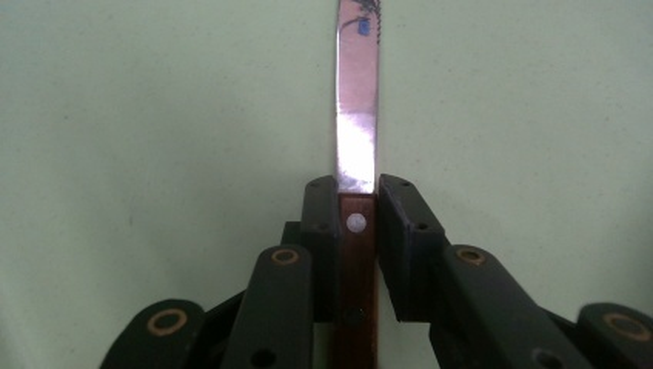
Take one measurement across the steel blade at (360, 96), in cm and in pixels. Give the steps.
Actual size ~ 1.4 cm
Edge pixels: (336, 96), (376, 96)
Apparent size = 376 - 336 = 40 px
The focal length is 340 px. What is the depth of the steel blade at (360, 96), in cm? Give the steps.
Depth = focal length * actual size / apparent size = 340 * 1.4 / 40 = 11.9 cm
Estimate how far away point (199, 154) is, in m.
0.121
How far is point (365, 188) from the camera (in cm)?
9.5
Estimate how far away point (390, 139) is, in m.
0.117
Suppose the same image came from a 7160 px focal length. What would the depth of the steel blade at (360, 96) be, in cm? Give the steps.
Depth = focal length * actual size / apparent size = 7160 * 1.4 / 40 = 250.6 cm
